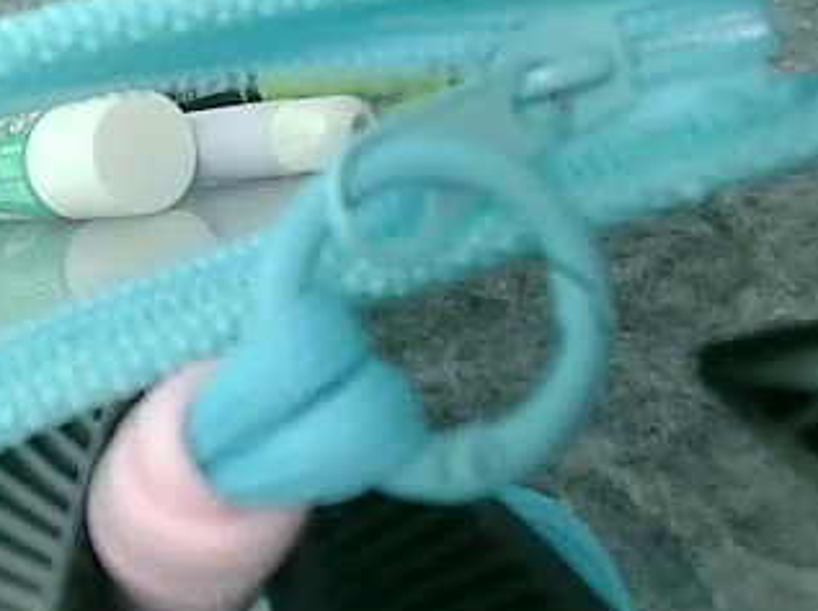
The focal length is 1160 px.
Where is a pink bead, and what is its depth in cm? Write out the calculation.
Location: (187, 555)
Opposite edges: (126, 417), (247, 609)
Apparent size = √((247 - 126)² + (609 - 417)²) = 227 px
Actual size ≈ 1.9 cm
Depth = focal length · actual size / apparent size = 1160 · 1.9 / 227 = 9.7 cm
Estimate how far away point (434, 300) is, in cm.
23.2
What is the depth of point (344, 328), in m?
0.089
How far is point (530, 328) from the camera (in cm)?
22.4
